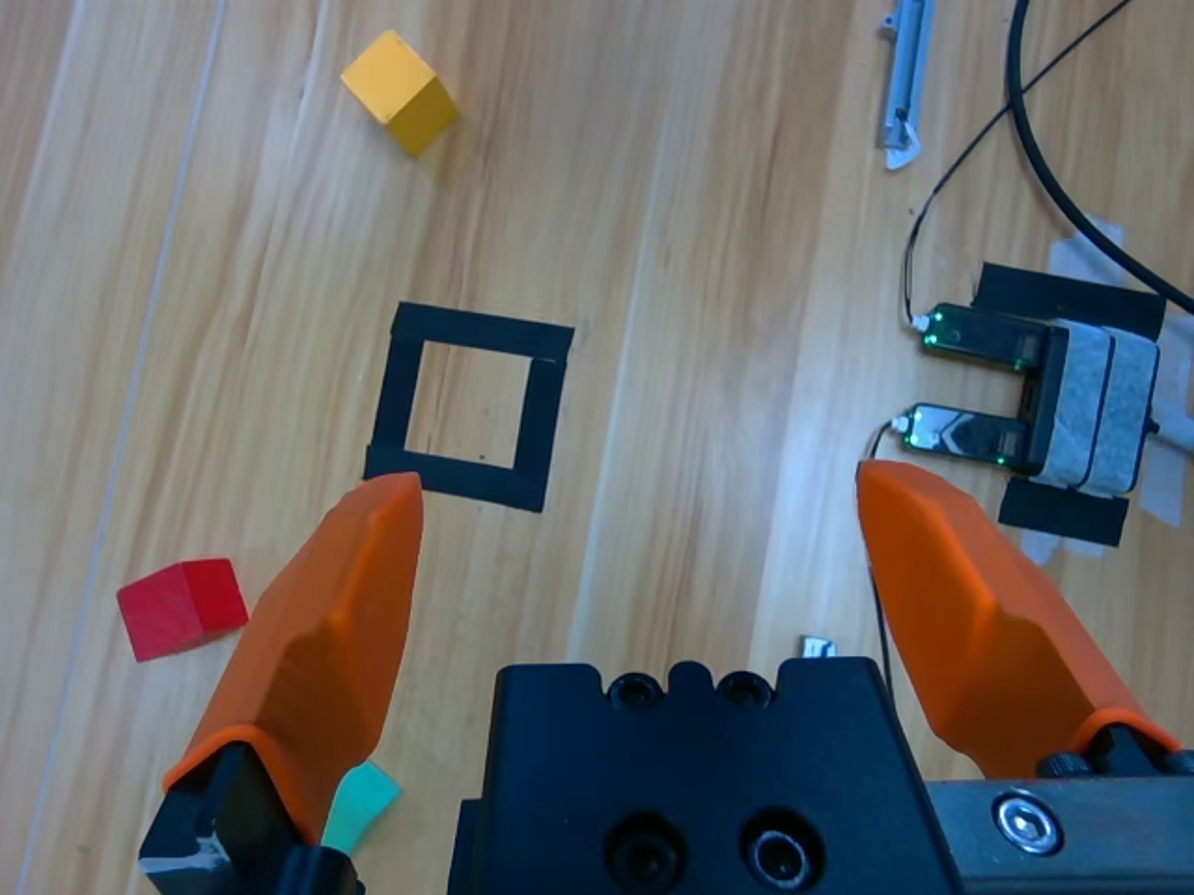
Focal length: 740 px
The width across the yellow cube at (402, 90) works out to 4cm.
